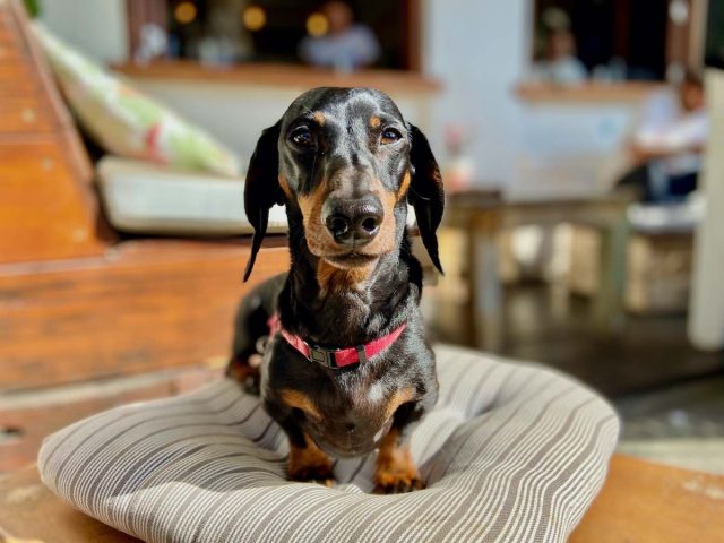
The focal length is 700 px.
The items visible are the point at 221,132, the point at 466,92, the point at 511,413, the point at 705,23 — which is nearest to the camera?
the point at 511,413

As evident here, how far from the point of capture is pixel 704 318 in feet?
6.39

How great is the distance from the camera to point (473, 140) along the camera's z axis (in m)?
3.49

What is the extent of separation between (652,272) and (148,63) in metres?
2.21

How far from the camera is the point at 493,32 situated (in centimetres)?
347

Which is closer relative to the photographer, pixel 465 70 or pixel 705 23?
pixel 465 70

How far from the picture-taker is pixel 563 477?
0.72 m

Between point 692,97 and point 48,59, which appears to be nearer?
point 48,59

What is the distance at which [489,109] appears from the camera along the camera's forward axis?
3.57m

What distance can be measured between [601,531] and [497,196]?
1670 mm

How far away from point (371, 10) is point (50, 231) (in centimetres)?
389

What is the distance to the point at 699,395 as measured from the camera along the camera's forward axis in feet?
6.54

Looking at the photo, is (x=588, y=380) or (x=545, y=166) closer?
(x=588, y=380)

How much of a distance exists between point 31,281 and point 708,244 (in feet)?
5.43

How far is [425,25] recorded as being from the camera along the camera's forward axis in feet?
11.4

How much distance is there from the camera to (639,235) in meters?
2.69

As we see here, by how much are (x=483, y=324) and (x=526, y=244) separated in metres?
1.29

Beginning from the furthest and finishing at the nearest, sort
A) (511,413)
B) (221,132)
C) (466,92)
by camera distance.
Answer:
(466,92)
(221,132)
(511,413)

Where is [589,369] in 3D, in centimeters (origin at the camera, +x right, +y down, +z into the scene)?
(71, 30, 217)

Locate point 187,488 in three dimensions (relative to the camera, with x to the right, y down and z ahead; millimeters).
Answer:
(-172, 214, 692)

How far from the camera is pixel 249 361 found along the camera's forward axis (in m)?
0.88

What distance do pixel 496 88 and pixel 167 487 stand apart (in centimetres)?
319

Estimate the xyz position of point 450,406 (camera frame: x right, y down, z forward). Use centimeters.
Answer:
(12, 18, 95)
